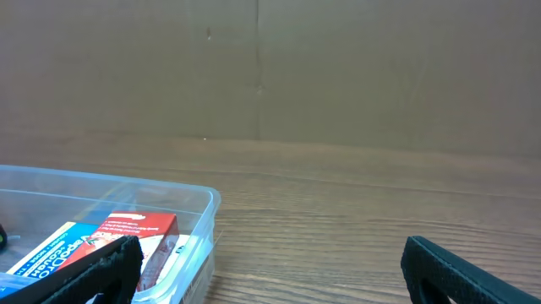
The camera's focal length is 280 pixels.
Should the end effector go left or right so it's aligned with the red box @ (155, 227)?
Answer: Pretty sure it's left.
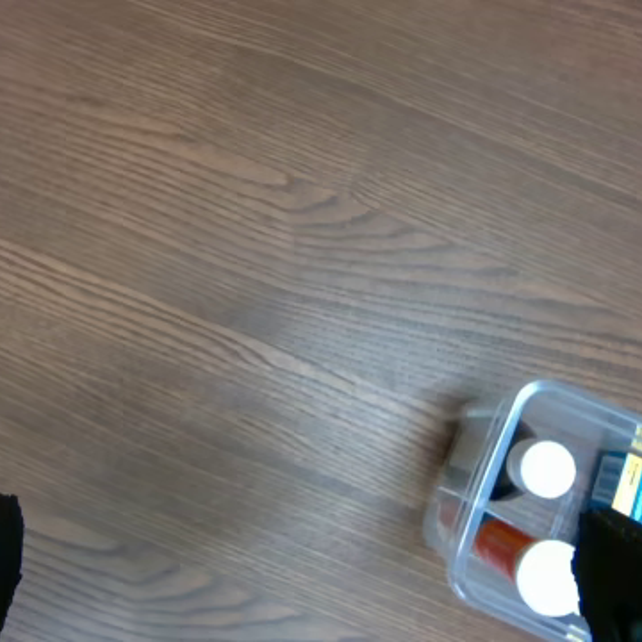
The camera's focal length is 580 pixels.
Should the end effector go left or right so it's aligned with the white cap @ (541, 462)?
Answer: Pretty sure it's right.
